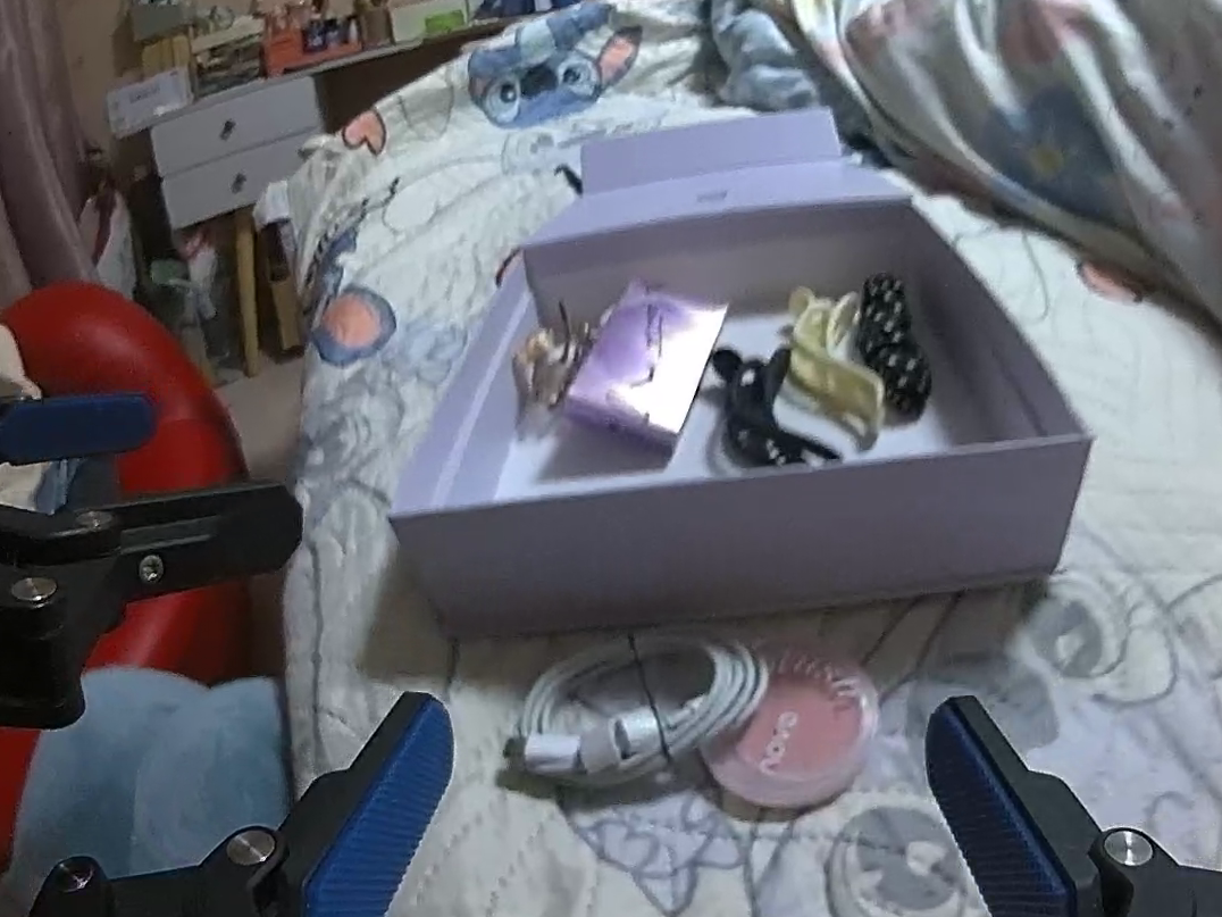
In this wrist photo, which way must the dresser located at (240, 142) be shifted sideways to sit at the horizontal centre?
Right
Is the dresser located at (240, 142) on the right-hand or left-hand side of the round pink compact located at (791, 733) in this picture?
Left
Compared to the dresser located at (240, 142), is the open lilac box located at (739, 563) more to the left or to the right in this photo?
Right
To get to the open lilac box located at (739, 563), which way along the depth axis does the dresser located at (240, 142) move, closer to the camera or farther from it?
Closer
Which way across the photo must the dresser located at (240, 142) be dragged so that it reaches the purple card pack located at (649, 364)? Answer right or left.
Right
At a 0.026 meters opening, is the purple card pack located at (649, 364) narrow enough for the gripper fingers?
No
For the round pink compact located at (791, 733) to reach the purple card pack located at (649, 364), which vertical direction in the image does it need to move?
Up
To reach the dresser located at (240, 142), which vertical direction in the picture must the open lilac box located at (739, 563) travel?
Up
